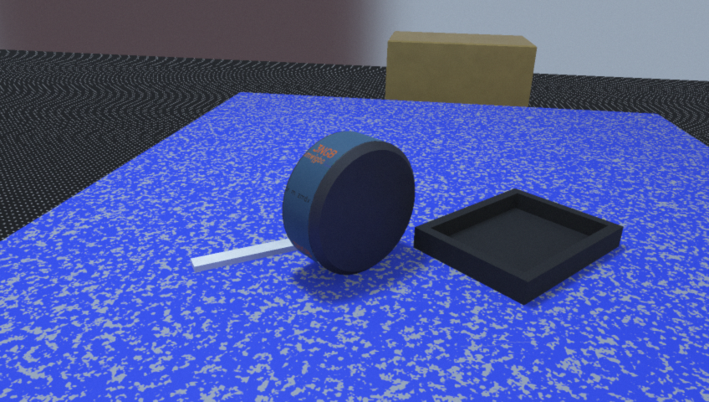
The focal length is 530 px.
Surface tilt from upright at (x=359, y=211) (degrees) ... 0
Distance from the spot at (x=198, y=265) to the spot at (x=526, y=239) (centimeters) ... 22.4
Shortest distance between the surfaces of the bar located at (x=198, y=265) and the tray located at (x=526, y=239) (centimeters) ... 5.9
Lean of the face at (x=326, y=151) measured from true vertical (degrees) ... 62
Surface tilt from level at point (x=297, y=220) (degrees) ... 88
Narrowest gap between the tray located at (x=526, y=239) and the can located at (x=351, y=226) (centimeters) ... 1.2
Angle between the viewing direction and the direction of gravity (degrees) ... 67
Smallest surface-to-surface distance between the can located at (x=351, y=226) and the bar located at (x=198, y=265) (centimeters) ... 1.2
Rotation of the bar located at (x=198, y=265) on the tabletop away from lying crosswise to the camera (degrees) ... 27
